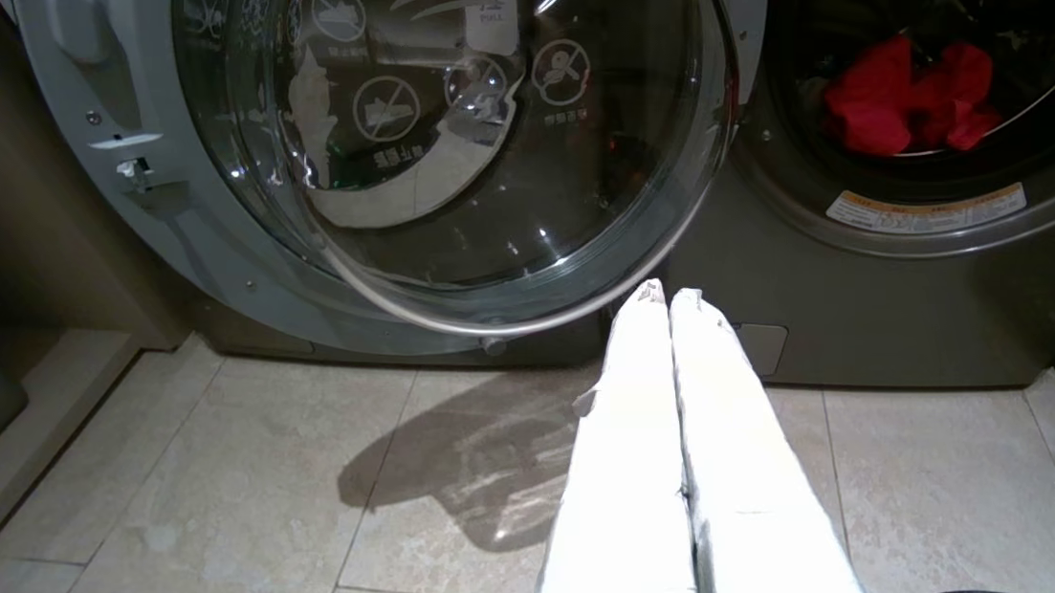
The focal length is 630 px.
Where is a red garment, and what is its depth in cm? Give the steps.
Location: (897, 111)
Opposite edges: (907, 39), (915, 147)
Size in pixels = sqrt((915 - 907)^2 + (147 - 39)^2) = 108 px
Actual size ≈ 13.7 cm
Distance from the camera = focal length * actual size / size in pixels = 630 * 13.7 / 108 = 79.9 cm
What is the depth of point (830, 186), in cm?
79.7
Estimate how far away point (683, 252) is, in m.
0.852
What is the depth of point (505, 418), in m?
1.021
